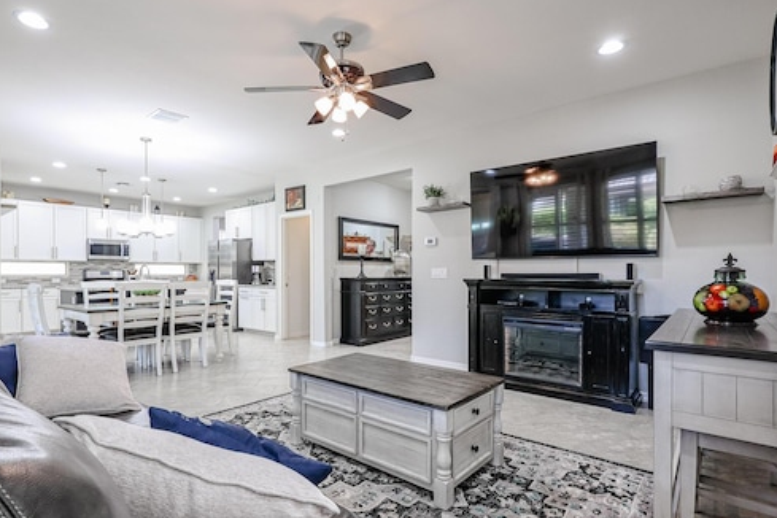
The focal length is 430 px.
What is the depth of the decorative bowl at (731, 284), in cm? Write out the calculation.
Endpoints: (714, 270), (760, 318)
Real size ≈ 27.9 cm
Apparent size = √((760 − 714)² + (318 − 270)²) = 66 px
Distance from the camera = focal length × real size ÷ apparent size = 430 × 27.9 ÷ 66 = 181.8 cm
